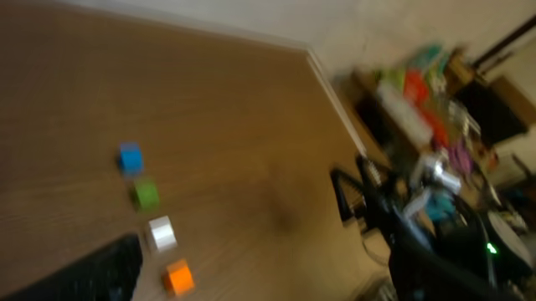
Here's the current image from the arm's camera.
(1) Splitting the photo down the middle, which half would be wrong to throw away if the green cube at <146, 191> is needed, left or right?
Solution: Left
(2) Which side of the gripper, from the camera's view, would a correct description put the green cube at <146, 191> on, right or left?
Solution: Left
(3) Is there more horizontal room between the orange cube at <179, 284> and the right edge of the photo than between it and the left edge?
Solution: Yes
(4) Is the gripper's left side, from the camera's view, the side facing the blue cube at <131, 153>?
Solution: Yes
